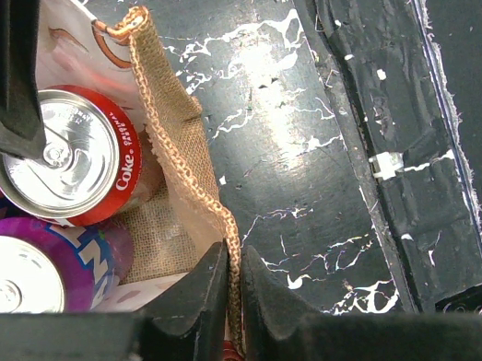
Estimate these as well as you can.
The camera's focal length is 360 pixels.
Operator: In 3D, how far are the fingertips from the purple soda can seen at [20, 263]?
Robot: About 3.6 inches straight-line.
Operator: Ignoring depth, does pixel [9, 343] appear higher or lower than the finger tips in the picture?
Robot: Pixel [9, 343] is lower in the picture.
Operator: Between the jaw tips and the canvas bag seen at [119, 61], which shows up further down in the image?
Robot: The jaw tips are further down in the image.
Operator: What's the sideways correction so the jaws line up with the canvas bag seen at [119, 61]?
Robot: Roughly 1.7 inches left.
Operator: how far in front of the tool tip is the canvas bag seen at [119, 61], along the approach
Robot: 1.7 inches from the fingertips.
